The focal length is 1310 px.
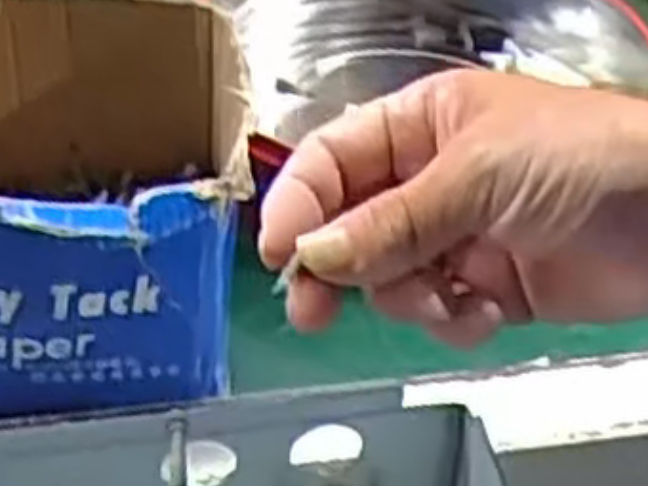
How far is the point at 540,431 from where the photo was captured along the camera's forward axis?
537mm

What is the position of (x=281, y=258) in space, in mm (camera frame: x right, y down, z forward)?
(-11, 4, 333)

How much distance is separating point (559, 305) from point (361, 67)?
455mm

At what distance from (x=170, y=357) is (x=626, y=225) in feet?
0.83

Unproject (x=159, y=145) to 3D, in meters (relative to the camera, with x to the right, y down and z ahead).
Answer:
(-0.076, -0.045, 0.622)

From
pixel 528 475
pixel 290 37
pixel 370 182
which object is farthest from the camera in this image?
pixel 290 37

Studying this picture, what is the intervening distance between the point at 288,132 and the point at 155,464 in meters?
0.41

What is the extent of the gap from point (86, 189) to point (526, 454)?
0.25 meters

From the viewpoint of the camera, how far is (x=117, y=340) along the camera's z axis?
20.22 inches

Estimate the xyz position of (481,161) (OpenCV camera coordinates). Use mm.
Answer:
(39, -20, 321)

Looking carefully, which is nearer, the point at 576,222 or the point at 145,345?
the point at 576,222

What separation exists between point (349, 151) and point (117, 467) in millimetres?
116

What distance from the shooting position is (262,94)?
2.475ft

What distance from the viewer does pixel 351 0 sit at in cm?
83.1

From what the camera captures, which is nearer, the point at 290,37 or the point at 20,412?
the point at 20,412

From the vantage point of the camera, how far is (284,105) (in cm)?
75.5

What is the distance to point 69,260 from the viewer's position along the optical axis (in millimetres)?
480

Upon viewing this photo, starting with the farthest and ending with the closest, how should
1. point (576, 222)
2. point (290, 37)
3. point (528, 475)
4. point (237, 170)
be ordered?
point (290, 37) → point (528, 475) → point (237, 170) → point (576, 222)

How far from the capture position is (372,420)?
39.5 centimetres

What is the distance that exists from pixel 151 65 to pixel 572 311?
29.7 centimetres

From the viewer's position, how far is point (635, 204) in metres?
0.32

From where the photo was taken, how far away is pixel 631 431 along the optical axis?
1.778 feet

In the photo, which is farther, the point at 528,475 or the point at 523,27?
the point at 523,27
